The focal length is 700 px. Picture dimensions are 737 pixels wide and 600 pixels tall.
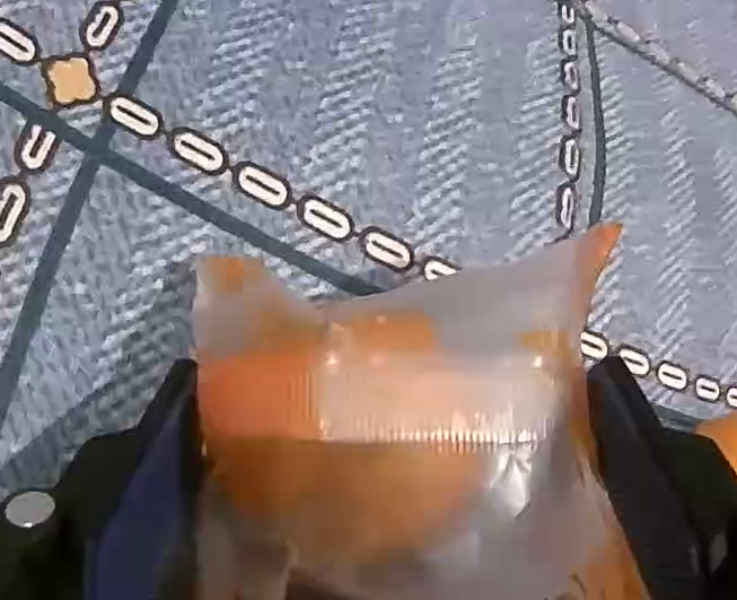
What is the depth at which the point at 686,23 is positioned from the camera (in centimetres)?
25.6

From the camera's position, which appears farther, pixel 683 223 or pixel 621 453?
pixel 683 223

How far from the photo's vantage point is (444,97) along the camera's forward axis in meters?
0.179

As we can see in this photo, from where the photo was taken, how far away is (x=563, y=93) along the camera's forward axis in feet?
0.658

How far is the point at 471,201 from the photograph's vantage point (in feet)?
0.567

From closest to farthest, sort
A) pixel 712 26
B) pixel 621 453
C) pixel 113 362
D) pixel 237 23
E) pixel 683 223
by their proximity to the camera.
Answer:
pixel 621 453 → pixel 113 362 → pixel 237 23 → pixel 683 223 → pixel 712 26

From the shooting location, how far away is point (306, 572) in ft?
0.318

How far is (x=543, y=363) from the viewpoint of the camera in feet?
0.341

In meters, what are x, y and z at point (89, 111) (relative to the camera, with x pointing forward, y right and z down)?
(0.133, -0.058, -0.037)

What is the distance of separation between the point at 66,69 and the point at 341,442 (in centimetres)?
9.7

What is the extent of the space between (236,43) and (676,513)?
136 mm

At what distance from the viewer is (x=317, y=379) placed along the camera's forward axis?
0.096 meters

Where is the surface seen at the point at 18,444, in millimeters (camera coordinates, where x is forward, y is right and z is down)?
(111, -62, 28)

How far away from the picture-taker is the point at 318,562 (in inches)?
3.75

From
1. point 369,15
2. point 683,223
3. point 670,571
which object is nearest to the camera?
point 670,571

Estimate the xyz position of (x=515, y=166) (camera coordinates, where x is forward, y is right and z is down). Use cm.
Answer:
(18.3, 4.0, -3.6)

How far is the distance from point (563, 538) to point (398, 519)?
0.029 metres

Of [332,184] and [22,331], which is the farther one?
[332,184]

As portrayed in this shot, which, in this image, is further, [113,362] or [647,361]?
[647,361]

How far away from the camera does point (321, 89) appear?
163 mm

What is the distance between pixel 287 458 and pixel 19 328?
0.059 metres
